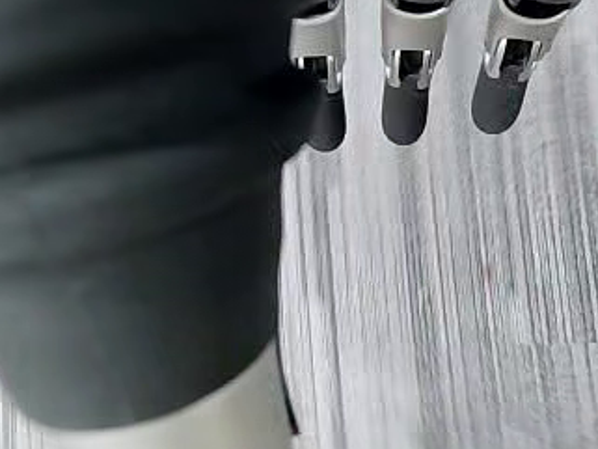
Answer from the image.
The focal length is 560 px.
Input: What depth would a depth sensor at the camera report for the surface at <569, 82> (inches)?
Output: 20.5in
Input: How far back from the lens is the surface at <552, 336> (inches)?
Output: 20.9in
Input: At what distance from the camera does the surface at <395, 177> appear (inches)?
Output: 24.6in
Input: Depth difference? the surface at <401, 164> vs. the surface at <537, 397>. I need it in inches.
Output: 3.2in
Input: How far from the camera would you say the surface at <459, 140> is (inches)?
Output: 23.0in
